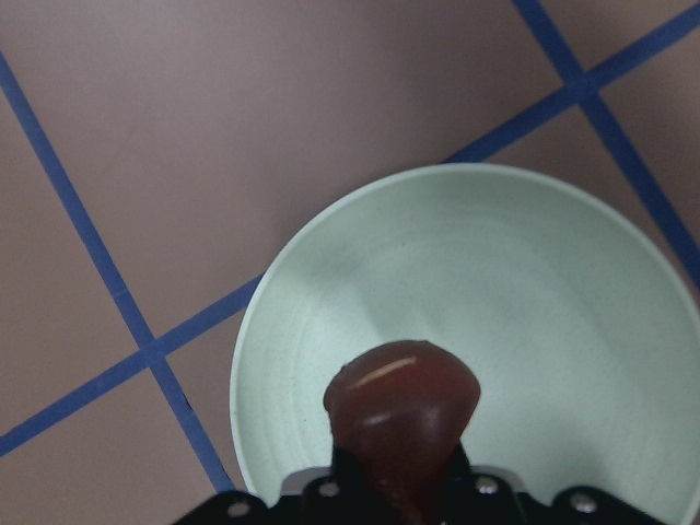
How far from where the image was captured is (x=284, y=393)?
23.8 centimetres

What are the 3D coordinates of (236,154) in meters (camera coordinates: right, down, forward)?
(-0.058, -0.053, 0.249)

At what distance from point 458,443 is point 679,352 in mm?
125

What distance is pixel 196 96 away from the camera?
9.91 inches

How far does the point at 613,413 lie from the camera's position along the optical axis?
0.725ft

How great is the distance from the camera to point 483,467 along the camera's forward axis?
126mm

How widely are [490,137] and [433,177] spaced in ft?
0.133

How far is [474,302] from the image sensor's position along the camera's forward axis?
0.231 m

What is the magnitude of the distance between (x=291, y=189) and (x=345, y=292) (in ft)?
0.185

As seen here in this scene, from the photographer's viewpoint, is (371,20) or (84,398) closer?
(371,20)

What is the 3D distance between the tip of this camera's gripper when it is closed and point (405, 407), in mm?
34

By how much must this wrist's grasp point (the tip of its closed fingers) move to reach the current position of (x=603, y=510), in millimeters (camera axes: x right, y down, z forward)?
(39, -8, -58)

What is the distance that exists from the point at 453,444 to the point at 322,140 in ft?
0.517

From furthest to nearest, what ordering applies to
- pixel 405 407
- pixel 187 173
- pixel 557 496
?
pixel 187 173, pixel 405 407, pixel 557 496

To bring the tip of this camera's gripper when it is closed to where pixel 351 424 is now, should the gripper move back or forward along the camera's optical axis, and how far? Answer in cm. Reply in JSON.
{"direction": "back", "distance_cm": 2.4}

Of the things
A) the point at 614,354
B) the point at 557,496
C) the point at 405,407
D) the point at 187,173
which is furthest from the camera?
the point at 187,173

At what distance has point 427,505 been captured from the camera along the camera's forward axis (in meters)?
0.133

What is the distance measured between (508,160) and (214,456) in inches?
7.89

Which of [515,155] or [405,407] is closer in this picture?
[405,407]

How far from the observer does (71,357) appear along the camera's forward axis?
0.857 feet

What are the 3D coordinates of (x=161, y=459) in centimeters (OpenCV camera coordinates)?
(-9.7, 10.0, 25.4)

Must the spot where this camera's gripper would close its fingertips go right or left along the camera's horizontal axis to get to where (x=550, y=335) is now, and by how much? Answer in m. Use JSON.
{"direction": "right", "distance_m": 0.076}

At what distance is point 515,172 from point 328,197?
0.283 feet

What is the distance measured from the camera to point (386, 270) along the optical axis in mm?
236

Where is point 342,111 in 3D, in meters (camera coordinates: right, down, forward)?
(-0.006, -0.072, 0.241)

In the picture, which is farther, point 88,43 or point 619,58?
point 88,43

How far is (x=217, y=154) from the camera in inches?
9.85
